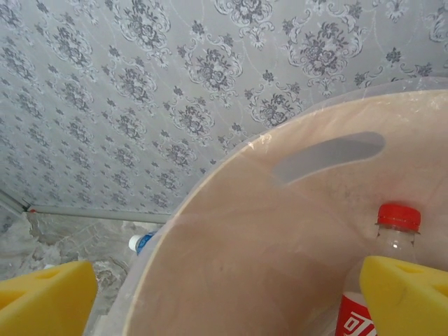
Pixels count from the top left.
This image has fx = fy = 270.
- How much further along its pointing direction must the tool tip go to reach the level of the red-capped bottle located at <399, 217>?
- 4.5 in
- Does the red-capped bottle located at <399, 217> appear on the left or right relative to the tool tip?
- Right
